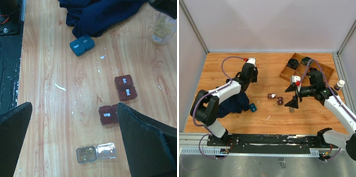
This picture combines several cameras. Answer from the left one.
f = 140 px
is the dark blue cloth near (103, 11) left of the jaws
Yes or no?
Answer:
No.
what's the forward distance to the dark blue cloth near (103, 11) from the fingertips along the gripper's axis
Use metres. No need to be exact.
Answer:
0.30 m.
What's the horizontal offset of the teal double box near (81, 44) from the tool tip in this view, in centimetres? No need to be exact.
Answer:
1 cm right.
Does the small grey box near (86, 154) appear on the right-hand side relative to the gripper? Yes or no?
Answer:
Yes.
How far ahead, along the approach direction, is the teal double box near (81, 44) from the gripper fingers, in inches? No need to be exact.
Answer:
10 in.
